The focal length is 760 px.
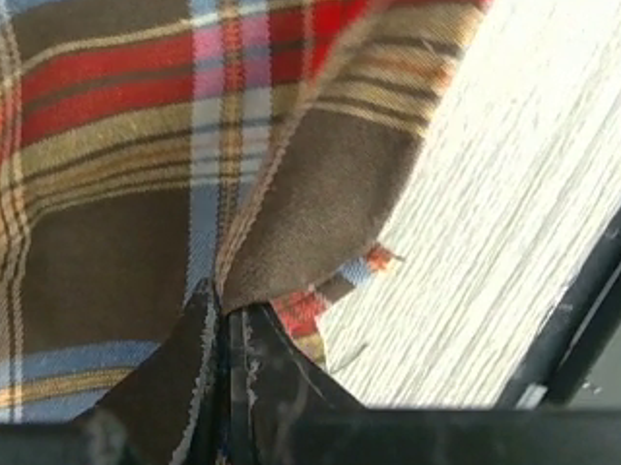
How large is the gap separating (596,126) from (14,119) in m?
0.18

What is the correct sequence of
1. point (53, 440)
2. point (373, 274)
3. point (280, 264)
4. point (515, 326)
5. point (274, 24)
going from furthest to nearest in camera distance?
point (515, 326) > point (373, 274) > point (274, 24) > point (280, 264) > point (53, 440)

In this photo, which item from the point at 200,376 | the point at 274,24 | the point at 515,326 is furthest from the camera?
the point at 515,326

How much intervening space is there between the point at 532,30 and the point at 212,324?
15.4 cm

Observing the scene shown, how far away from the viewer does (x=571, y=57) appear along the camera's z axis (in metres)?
0.24

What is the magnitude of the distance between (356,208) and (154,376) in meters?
0.08

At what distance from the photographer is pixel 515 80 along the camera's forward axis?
235mm

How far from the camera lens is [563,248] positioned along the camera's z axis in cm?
26.8

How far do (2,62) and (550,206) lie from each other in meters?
0.18

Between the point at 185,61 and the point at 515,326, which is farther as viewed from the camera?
the point at 515,326

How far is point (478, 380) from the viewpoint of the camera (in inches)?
10.98

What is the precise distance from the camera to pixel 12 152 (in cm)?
15.9

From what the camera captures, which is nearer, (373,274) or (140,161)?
(140,161)

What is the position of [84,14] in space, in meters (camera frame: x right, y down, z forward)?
(-0.047, -0.046, 0.155)

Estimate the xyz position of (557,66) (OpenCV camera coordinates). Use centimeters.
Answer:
(7.5, -5.1, 23.8)

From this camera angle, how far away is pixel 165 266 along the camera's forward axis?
19.6 cm

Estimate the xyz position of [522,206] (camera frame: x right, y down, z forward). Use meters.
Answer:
(0.069, -0.009, 0.255)

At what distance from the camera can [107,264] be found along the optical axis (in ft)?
0.62

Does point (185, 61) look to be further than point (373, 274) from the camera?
No

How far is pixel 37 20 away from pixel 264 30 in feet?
0.17

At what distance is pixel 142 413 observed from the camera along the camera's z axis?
84mm

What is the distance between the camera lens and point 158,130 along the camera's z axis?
0.591 ft

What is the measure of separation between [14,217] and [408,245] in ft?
0.41
